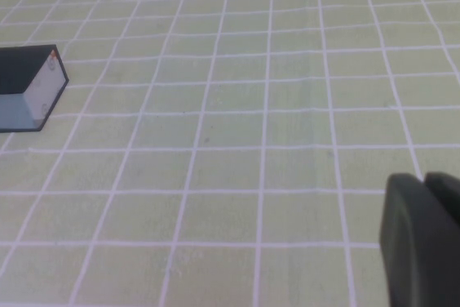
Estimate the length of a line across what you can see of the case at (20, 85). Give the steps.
True span ≈ 7.1 cm
Edges: (20, 46), (22, 131)
Apparent span = √((22 - 20)² + (131 - 46)²) = 85 px
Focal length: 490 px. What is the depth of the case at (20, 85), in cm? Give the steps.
Depth = focal length × true span / apparent span = 490 × 7.1 / 85 = 40.9 cm
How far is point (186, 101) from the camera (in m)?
0.40
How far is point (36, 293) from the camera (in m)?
0.28
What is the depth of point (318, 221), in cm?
29.7
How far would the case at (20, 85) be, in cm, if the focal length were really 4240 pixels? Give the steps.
Depth = focal length × true span / apparent span = 4240 × 7.1 / 85 = 354.2 cm
